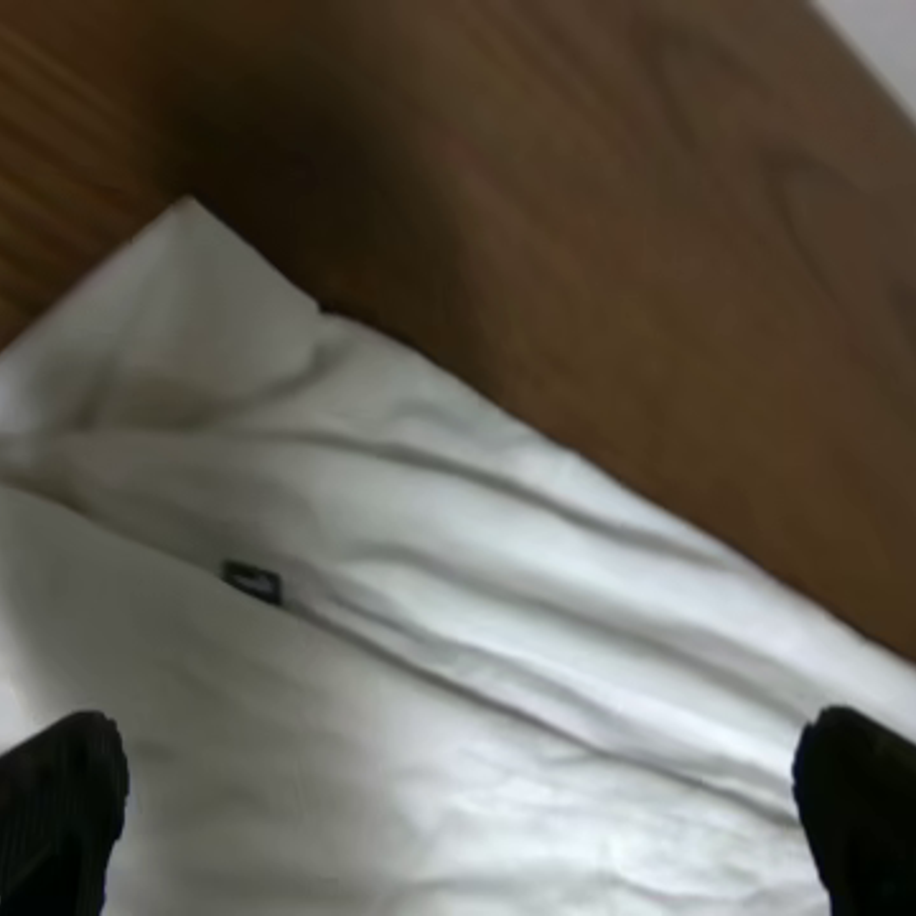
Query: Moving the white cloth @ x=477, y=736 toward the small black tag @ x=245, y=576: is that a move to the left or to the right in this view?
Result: left
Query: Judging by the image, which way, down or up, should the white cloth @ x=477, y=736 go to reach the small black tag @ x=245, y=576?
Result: up
